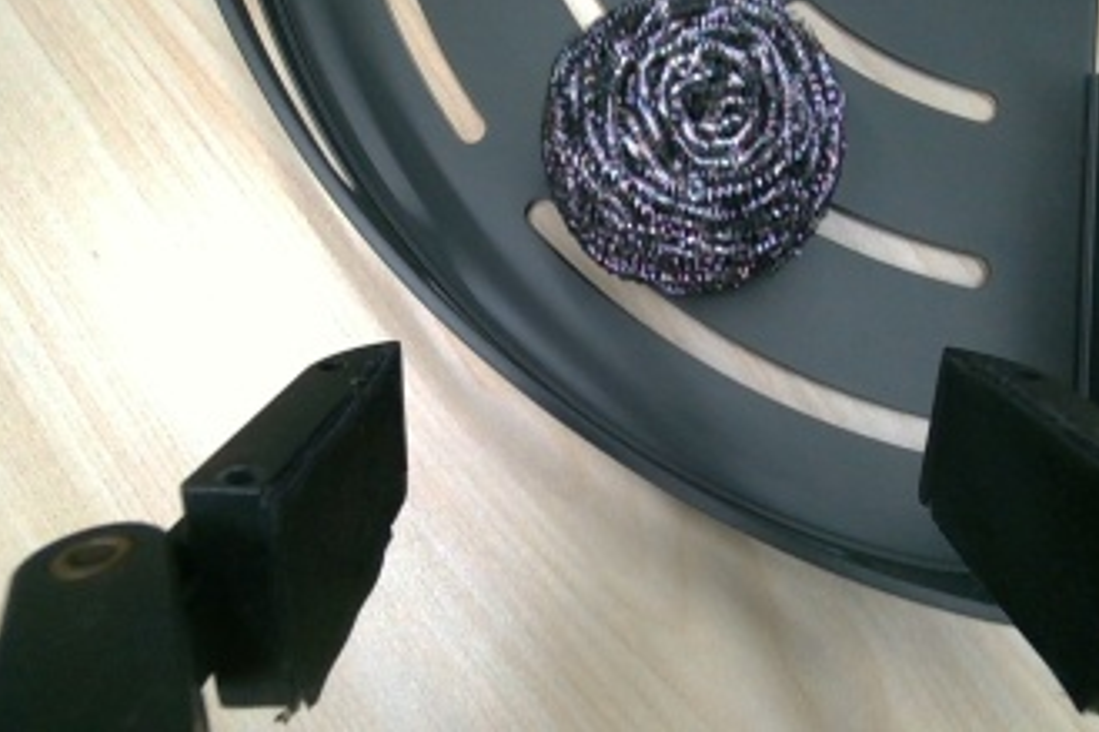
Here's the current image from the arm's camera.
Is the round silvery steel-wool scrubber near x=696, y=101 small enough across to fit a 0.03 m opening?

no

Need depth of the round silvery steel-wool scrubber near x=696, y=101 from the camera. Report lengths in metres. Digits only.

0.138

